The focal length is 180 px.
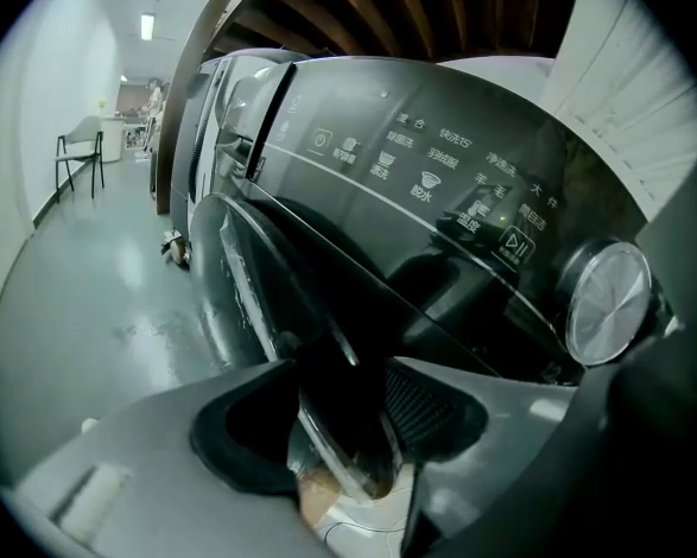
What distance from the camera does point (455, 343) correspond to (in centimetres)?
9.7

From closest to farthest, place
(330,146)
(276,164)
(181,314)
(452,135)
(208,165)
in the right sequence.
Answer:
(452,135) < (330,146) < (276,164) < (208,165) < (181,314)

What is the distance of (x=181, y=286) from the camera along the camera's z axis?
27.86 inches

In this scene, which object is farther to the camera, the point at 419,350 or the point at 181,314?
the point at 181,314

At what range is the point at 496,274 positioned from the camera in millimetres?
77

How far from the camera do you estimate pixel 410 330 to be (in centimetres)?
11.0

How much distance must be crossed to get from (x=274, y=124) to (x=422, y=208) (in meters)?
0.15

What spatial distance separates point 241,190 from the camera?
176 mm

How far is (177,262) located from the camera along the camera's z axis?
2.490 ft

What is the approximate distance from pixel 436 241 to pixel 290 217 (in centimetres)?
11.1

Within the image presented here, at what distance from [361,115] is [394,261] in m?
0.10

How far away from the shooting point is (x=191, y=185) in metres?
0.48

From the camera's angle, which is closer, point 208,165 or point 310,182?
point 310,182

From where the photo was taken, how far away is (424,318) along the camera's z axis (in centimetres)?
10.3

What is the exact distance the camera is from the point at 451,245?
0.09 metres

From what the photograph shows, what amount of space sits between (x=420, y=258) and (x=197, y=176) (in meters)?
0.77

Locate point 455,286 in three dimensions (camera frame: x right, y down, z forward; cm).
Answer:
(5.8, 0.5, 8.9)

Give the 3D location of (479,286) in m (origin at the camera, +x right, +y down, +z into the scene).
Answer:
(0.068, 0.005, 0.083)

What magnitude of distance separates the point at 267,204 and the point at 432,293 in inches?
6.15

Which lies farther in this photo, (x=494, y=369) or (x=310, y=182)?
(x=310, y=182)

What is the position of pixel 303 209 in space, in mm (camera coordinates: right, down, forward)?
(-34, -53, 129)

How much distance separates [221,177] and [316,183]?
0.22 metres

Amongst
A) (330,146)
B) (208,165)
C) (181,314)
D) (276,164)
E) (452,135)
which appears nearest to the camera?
(452,135)
